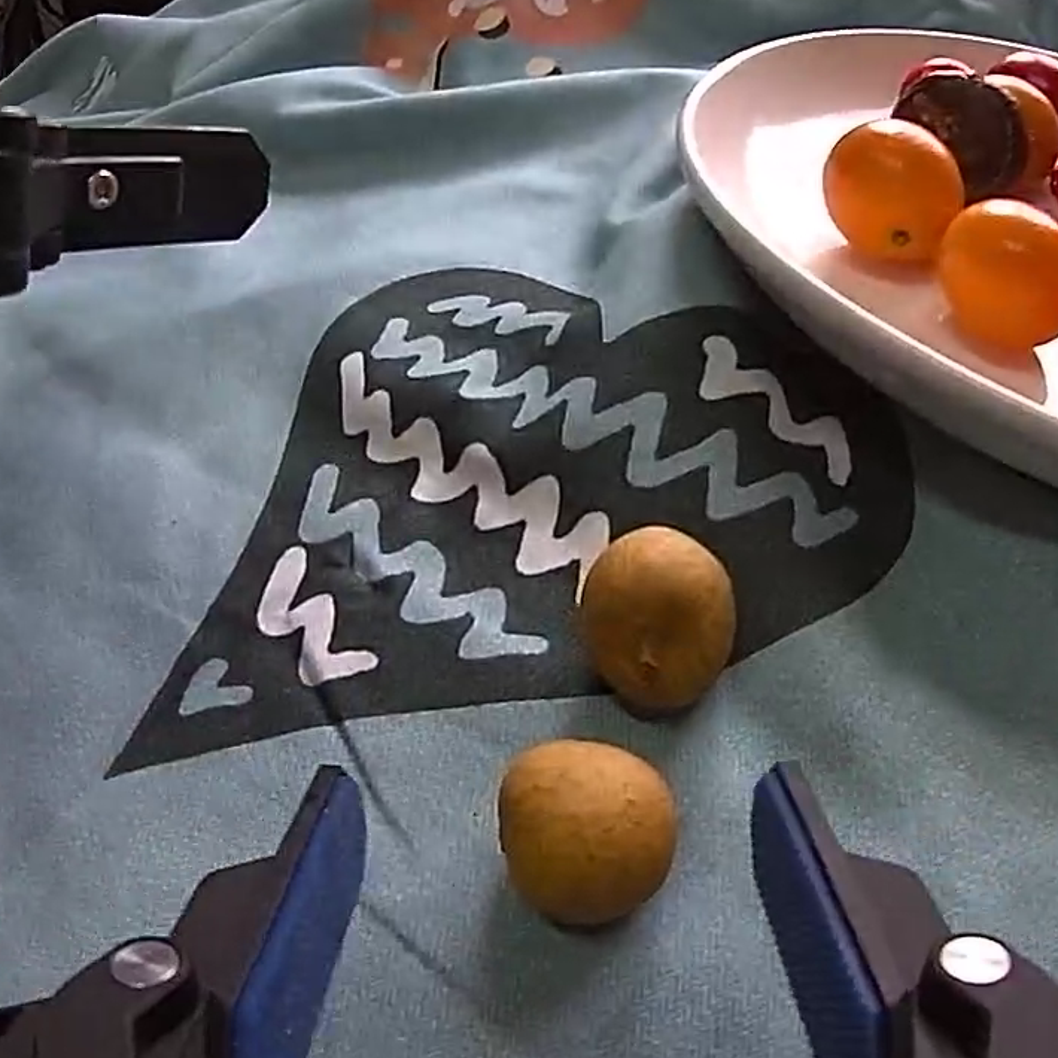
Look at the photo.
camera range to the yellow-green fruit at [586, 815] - 0.119 m.
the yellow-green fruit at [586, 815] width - 0.024 m.
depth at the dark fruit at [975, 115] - 0.217 m.
